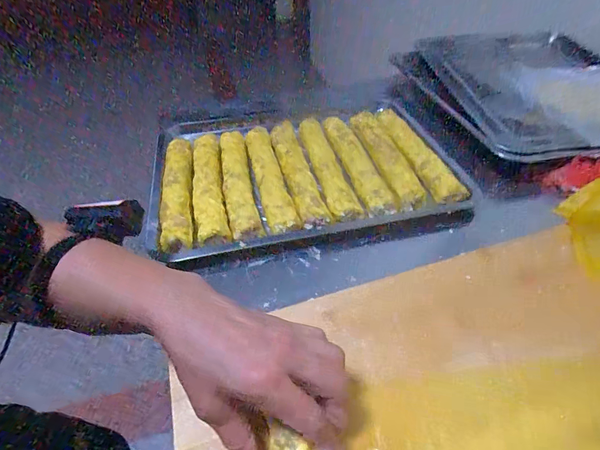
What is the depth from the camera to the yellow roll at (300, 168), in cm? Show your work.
Edges: (277, 125), (320, 224)
True size across the view ≈ 15.2 cm
Apparent size = sqrt((320 - 277)^2 + (224 - 125)^2) = 108 px
Focal length ≈ 360 px
Depth = focal length * true size / apparent size = 360 * 15.2 / 108 = 50.7 cm
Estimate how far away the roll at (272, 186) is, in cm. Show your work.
Edges: (250, 130), (287, 230)
True size across the view ≈ 15.0 cm
Apparent size = sqrt((287 - 250)^2 + (230 - 130)^2) = 107 px
Depth = focal length * true size / apparent size = 360 * 15.0 / 107 = 50.5 cm
